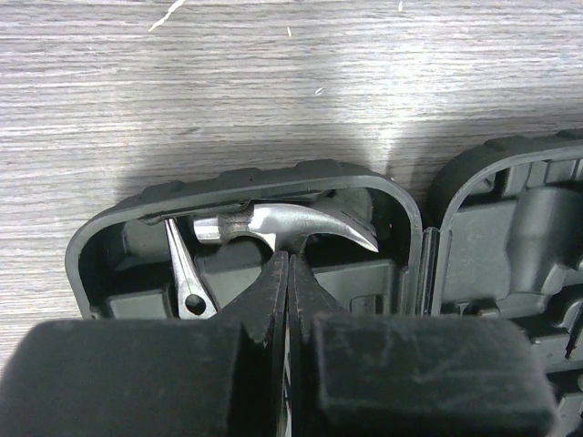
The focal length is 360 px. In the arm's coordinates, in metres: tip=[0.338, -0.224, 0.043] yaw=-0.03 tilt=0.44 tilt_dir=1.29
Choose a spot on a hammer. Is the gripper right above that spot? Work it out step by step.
Hammer: pixel (273, 222)
Where the gripper would land: (277, 229)
Offset right in the picture ~ -0.005 m
Offset up in the picture ~ 0.019 m
Picture right, in the arm's axes = (cos(yaw), sin(yaw)) = (cos(-0.03), sin(-0.03)) = (1.000, -0.030)
Picture up, in the arm's axes = (-sin(yaw), cos(yaw)) = (0.030, 1.000)
Move = offset right * picture right + offset up * picture up = -0.005 * (1.000, -0.030) + 0.019 * (0.030, 1.000) = (-0.004, 0.019) m
Goal = tip + move = (0.338, -0.224) + (-0.004, 0.019) = (0.334, -0.205) m
Distance to move = sqrt((-0.004)**2 + 0.019**2) = 0.019 m
Lined up (within 0.02 m)? 0.019 < 0.02, so yes
